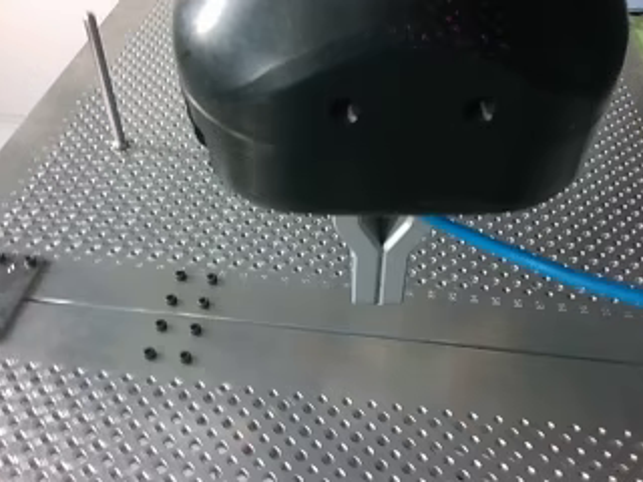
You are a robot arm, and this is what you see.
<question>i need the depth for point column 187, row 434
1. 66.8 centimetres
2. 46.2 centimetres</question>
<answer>2</answer>
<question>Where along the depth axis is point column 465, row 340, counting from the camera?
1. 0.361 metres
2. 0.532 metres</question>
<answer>2</answer>
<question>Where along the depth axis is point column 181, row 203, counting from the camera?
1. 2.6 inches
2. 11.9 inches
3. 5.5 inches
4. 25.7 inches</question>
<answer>4</answer>
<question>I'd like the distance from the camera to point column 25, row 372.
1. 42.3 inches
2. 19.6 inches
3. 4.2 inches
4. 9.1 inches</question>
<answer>2</answer>
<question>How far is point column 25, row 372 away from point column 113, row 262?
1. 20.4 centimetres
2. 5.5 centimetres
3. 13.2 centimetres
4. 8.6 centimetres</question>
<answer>3</answer>
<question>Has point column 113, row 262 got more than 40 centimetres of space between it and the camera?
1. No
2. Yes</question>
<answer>2</answer>
